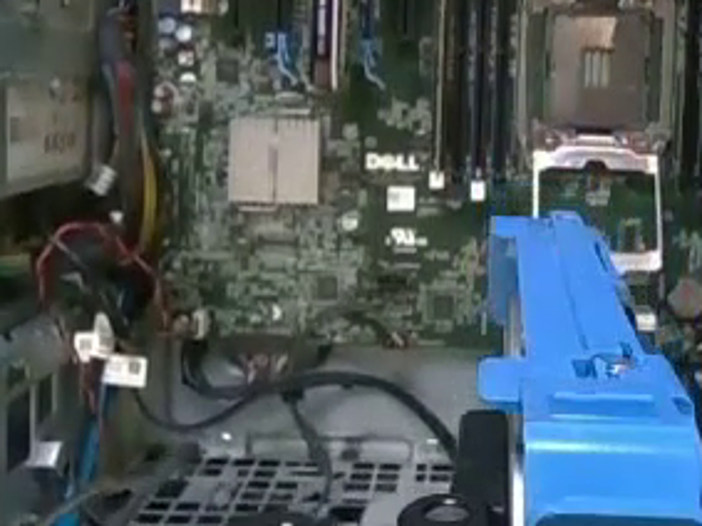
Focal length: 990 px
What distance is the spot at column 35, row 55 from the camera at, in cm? About 41.8 cm.
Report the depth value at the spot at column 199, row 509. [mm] About 483 mm.
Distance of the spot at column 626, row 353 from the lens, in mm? About 152 mm.
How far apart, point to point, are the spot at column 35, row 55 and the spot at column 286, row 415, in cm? About 22.7 cm.
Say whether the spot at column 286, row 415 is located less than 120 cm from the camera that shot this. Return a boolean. True
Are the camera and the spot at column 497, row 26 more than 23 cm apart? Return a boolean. True
